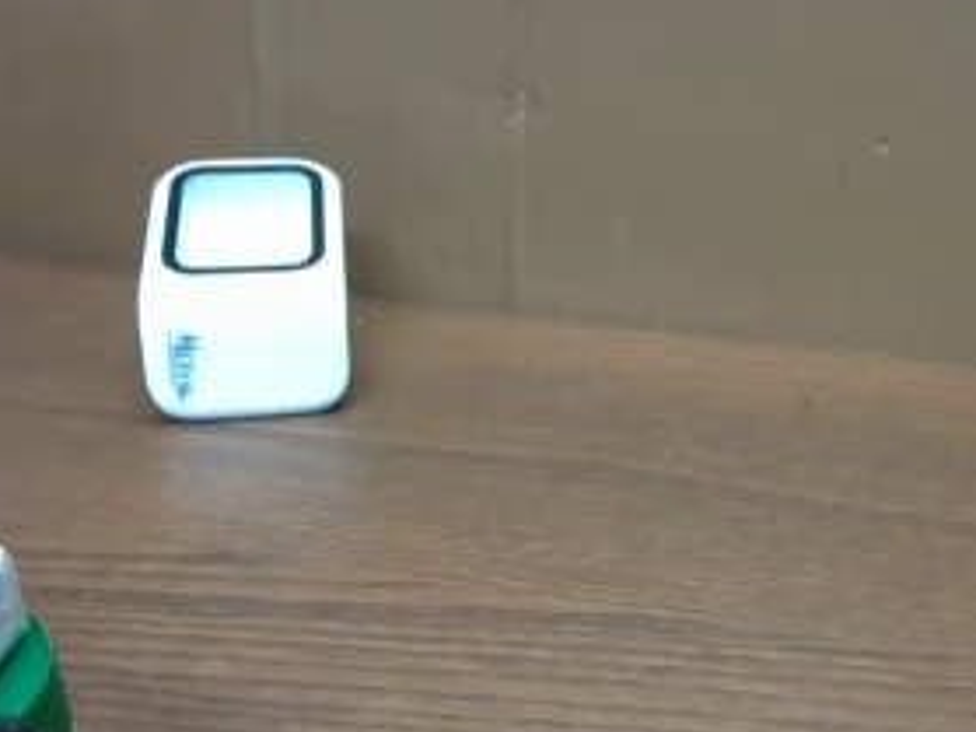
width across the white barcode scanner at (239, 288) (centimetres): 8.7
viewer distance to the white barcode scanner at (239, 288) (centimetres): 50.7
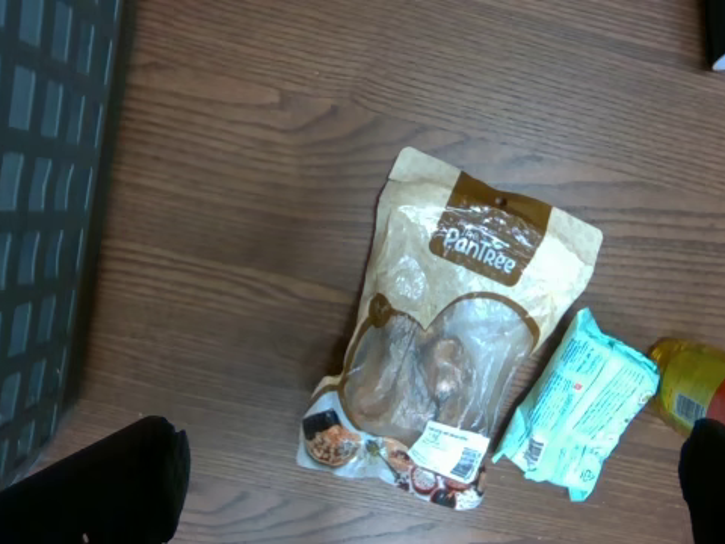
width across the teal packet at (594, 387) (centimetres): 7.1
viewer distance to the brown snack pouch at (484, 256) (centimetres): 33.2
